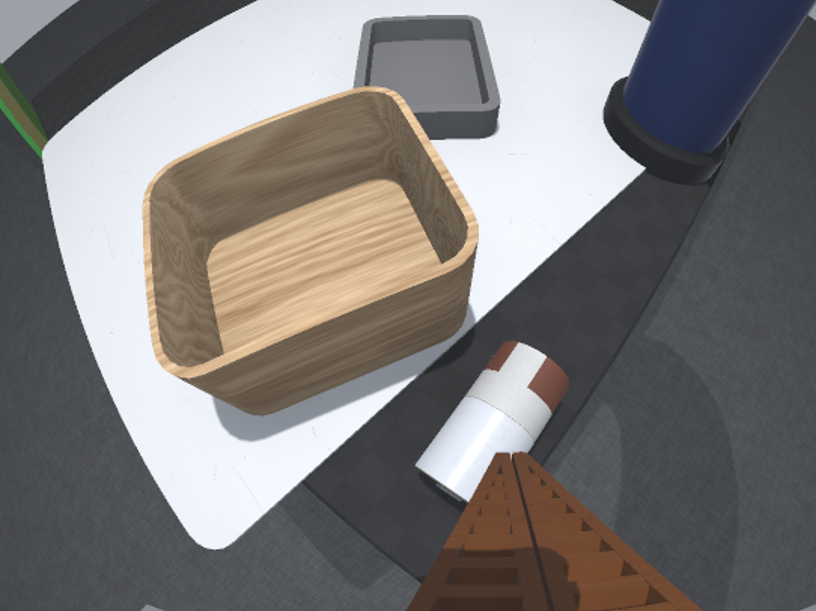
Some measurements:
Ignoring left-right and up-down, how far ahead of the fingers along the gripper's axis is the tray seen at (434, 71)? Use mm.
138 mm

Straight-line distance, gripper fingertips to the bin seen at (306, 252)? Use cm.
14.0 cm

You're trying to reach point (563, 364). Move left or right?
right

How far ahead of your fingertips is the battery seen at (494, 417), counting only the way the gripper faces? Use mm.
17 mm

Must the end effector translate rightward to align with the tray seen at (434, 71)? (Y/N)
N

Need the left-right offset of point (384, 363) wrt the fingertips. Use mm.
left 50 mm

